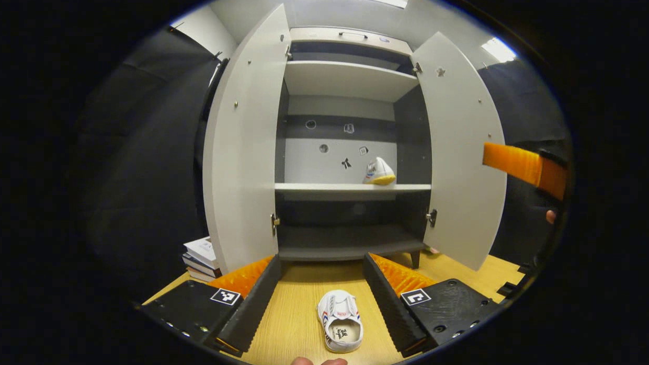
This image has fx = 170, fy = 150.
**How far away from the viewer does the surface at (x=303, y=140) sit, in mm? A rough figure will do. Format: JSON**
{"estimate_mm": 669}

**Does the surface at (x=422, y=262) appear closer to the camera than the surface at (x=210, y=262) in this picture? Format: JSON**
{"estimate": false}

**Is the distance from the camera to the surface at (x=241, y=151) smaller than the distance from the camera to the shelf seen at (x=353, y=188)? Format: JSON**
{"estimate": true}

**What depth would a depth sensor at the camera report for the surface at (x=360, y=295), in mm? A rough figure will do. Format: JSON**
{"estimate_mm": 349}

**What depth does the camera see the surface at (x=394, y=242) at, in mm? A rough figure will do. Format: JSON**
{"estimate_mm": 459}

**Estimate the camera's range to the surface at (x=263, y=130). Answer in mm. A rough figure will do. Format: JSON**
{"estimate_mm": 320}

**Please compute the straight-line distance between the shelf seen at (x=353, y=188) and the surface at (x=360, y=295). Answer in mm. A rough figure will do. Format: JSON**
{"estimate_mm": 339}

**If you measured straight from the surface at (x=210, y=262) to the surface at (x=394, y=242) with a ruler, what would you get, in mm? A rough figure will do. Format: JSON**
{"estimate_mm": 577}

